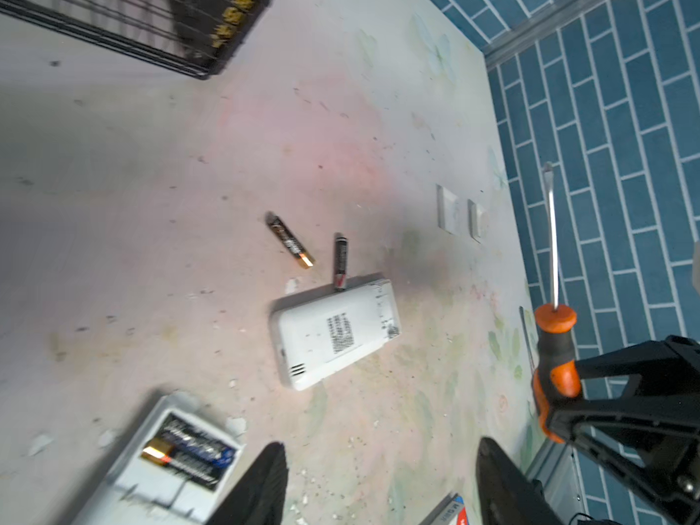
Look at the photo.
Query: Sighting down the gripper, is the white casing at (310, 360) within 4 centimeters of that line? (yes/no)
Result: No
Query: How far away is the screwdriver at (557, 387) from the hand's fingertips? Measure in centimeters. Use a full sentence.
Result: The Euclidean distance from the gripper fingertips to the screwdriver at (557, 387) is 11.9 centimeters.
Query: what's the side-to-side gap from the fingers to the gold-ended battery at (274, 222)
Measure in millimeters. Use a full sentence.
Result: To be in line with the gold-ended battery at (274, 222), the fingertips should slide 74 millimeters left.
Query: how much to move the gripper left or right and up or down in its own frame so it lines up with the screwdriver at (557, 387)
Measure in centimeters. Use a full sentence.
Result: The in-plane displacement from the gripper axis to the screwdriver at (557, 387) amounts to 9.3 centimeters right and 4.1 centimeters down.
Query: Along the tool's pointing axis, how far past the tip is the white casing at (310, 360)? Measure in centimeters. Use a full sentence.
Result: The forward offset of the white casing at (310, 360) from the gripper's fingertips along the tool axis is 12.0 centimeters.
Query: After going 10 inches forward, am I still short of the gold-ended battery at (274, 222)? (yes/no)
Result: No
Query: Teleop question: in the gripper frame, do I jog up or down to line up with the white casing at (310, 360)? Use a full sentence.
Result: In gripper coordinates, pointing straight at the white casing at (310, 360) requires the gripper to move down.
